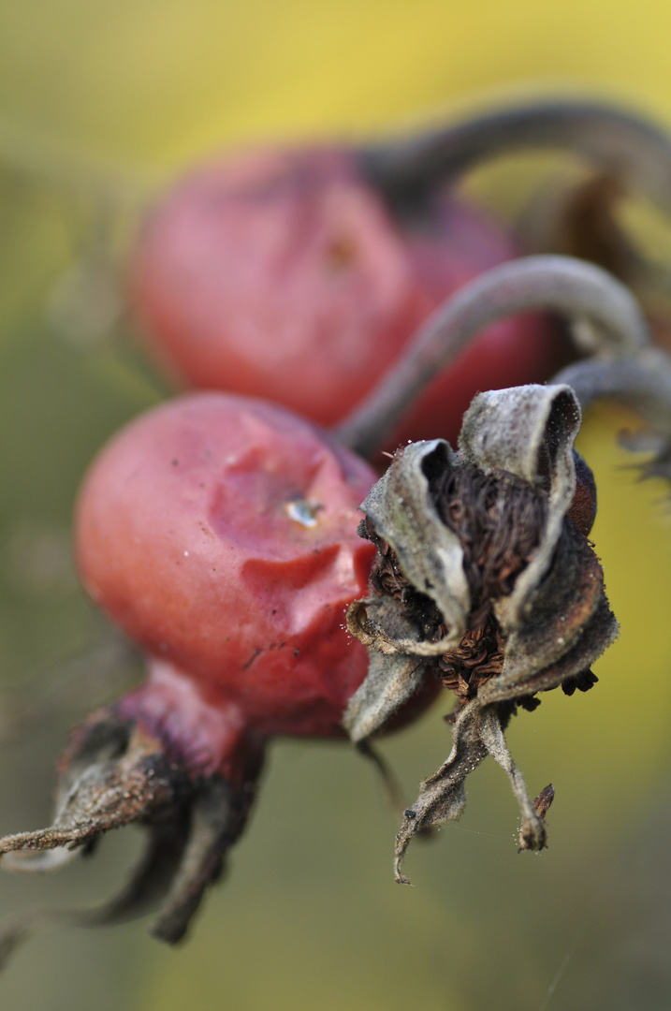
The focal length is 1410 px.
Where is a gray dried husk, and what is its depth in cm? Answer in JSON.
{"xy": [481, 589], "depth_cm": 4.7}
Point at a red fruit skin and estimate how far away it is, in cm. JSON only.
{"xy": [316, 286], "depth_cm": 6.9}
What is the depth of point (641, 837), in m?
0.082
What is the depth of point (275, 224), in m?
0.071
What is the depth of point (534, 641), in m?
0.047
